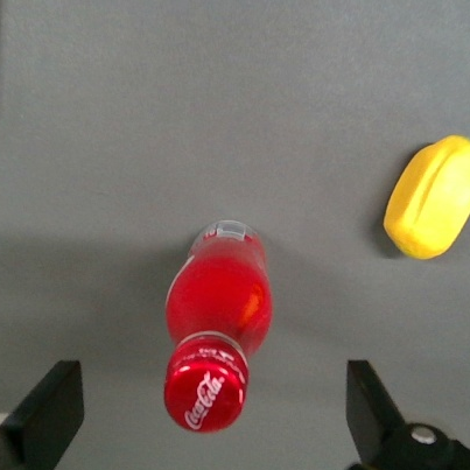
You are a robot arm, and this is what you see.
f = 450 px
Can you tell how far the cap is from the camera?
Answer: 142 millimeters
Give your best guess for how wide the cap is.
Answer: 26 millimeters
